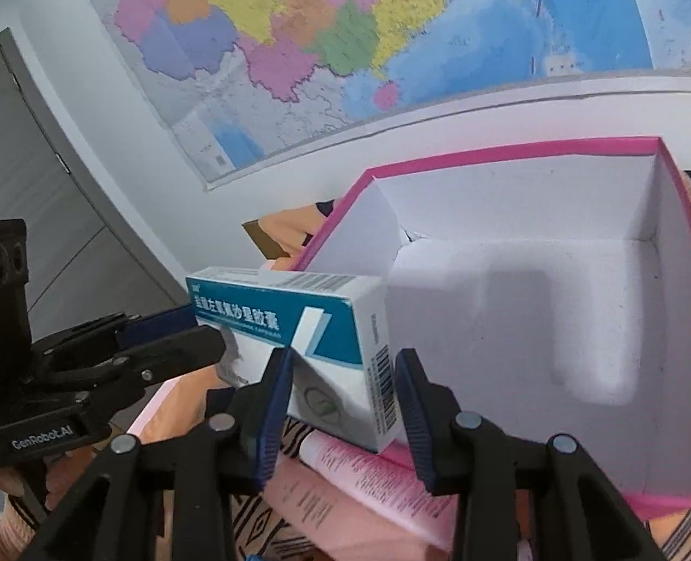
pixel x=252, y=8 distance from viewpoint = 11.5 in
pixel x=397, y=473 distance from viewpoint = 7.6 in
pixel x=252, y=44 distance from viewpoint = 13.3 in
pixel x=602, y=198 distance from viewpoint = 8.4 in
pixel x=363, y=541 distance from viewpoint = 6.6 in
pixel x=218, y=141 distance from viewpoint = 21.0 in
